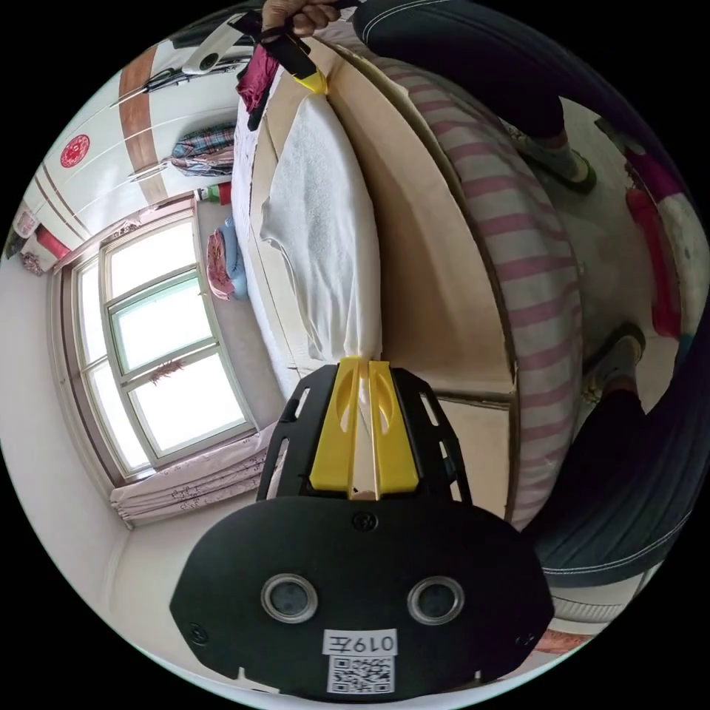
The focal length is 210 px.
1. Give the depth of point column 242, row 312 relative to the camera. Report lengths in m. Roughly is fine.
It's 2.27 meters away.
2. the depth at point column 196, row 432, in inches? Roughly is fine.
Approximately 90 inches.
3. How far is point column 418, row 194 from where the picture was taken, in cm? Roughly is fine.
Close to 13 centimeters.
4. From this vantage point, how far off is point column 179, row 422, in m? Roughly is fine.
I'd say 2.18 meters.
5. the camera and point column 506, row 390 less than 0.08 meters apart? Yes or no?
No.
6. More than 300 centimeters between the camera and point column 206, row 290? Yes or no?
No.
